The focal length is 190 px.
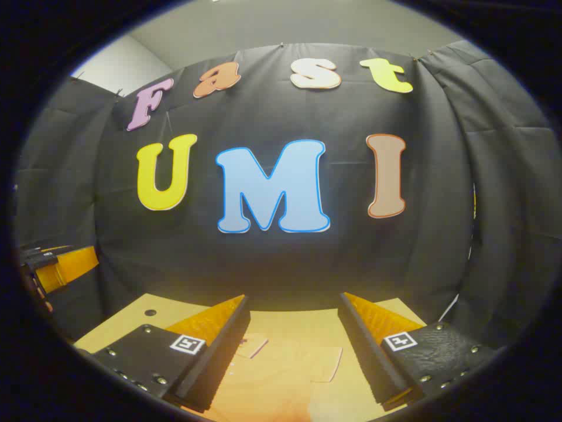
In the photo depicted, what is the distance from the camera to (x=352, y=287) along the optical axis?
585 mm

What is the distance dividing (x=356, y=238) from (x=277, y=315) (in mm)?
417

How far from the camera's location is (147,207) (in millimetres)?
572

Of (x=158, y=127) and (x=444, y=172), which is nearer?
(x=444, y=172)

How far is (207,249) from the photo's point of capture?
58.8cm

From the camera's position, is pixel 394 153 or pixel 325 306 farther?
pixel 325 306

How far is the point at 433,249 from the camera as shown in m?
0.50

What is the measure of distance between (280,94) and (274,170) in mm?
332

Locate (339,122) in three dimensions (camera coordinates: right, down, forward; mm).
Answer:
(186, -331, 535)

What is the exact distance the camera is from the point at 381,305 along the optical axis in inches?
21.79

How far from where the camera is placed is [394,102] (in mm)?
513

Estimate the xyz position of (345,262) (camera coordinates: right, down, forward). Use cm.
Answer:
(21.0, 19.2, 57.3)

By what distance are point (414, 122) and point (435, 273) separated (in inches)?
26.17

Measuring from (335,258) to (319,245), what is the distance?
0.08 m

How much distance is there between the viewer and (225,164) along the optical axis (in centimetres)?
55.8

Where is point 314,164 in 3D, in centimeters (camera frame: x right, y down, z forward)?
(9.8, -15.7, 54.2)

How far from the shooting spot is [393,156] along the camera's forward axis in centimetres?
52.5

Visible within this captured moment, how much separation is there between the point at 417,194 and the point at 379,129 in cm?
29.3

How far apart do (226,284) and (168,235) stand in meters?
0.29

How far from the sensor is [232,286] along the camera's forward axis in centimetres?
60.3
